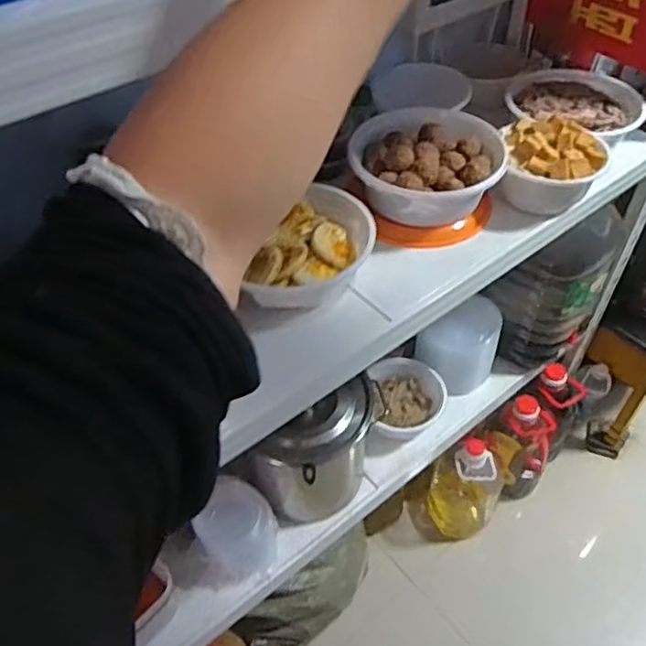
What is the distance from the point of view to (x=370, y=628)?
163.6 centimetres

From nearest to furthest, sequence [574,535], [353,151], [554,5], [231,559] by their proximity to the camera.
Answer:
[353,151], [231,559], [554,5], [574,535]

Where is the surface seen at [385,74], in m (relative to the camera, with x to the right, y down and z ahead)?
(0.118, -0.469, 1.139)

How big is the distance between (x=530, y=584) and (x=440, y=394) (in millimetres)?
937

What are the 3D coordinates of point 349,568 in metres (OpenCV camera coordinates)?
(0.064, 0.582, 1.429)

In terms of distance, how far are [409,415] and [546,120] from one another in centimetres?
63.9

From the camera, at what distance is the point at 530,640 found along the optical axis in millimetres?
1747

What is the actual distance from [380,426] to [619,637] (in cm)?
104.0

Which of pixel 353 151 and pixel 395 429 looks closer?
pixel 353 151

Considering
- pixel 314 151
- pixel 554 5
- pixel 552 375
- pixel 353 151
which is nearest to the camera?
pixel 314 151

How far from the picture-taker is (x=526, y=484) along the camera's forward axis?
1739 mm

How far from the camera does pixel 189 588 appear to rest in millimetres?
1119

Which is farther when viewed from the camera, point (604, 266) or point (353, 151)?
point (604, 266)

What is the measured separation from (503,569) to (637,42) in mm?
1497

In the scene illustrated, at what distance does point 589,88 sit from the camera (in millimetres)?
1160

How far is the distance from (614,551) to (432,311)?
1.36 meters

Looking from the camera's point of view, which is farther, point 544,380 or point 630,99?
point 544,380

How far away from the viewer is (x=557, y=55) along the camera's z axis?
1.22m

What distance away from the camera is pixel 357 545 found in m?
1.43

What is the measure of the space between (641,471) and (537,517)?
0.35 metres

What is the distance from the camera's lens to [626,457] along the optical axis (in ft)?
6.27

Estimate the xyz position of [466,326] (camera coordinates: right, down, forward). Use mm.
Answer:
(307, 7, 1292)

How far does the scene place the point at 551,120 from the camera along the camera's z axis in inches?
40.10
